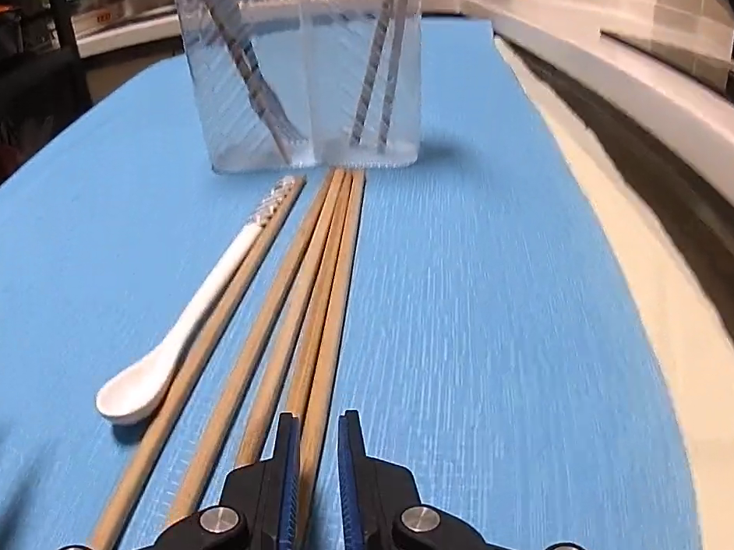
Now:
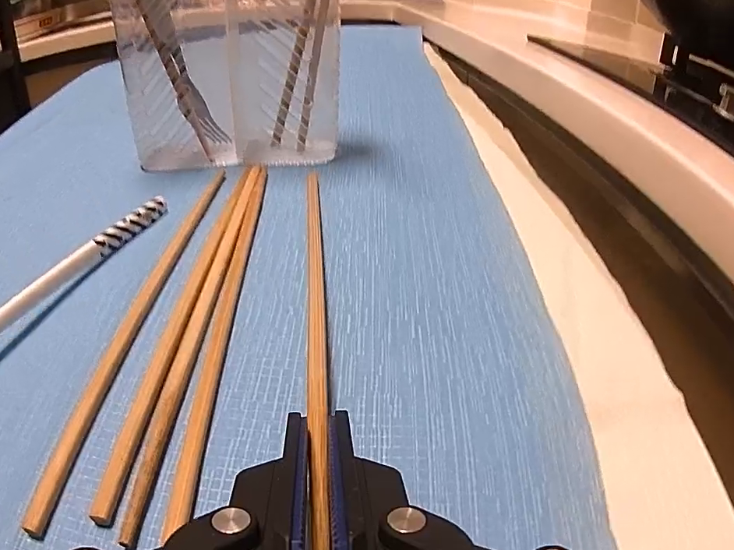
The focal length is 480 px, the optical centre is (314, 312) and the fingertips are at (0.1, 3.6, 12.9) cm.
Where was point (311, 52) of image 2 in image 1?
[391, 47]
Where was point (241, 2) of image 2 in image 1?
out of view
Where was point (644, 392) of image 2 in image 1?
out of view
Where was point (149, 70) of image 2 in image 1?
[219, 66]
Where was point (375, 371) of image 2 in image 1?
[475, 405]
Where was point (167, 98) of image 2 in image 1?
[239, 96]
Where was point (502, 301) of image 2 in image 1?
[601, 325]
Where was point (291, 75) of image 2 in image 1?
[370, 72]
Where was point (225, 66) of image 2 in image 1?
[300, 61]
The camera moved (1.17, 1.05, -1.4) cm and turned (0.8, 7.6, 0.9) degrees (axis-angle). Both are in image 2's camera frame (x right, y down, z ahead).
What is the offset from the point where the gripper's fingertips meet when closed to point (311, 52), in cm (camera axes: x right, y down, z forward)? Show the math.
In image 1: (391, 47)
Lens distortion: too large to triangulate
Depth by eye ≈ 26.6 cm
Right of the camera ≈ -0.2 cm
Down from the camera ≈ -16.1 cm
From the fingertips = (right, down, depth) - fingertips = (-0.2, -16.1, 26.6) - (0.1, 3.6, 12.9) = (-0.3, -19.7, 13.7) cm
Would closing now pinch that exact spot? no
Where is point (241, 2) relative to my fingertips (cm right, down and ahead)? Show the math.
In image 1: out of view, so can't triangulate
Depth by eye ≈ 24.1 cm
Right of the camera ≈ -4.4 cm
Down from the camera ≈ -18.6 cm
From the fingertips = (right, down, depth) - fingertips = (-4.4, -18.6, 24.1) - (0.1, 3.6, 12.9) = (-4.5, -22.2, 11.2) cm
Would closing now pinch that exact spot? no
